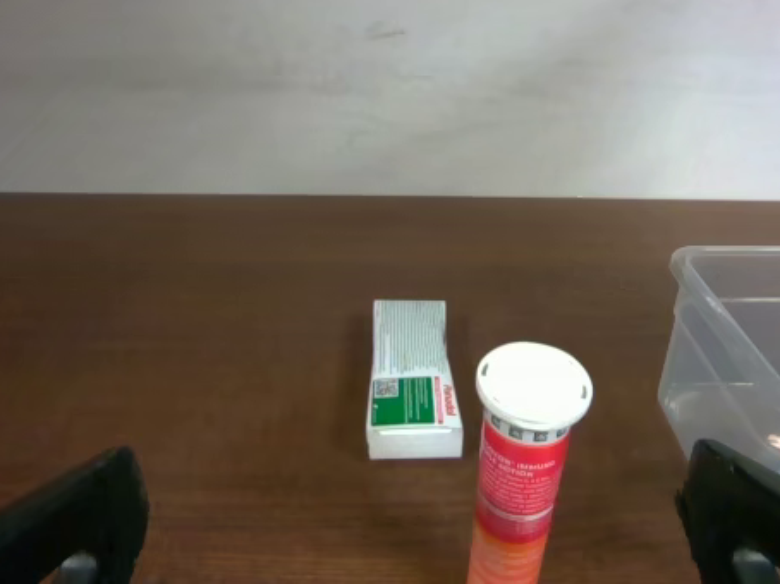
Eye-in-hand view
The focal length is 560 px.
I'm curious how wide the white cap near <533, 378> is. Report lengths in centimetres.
Around 3.3 centimetres.
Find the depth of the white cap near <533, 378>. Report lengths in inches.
Around 6.5 inches.
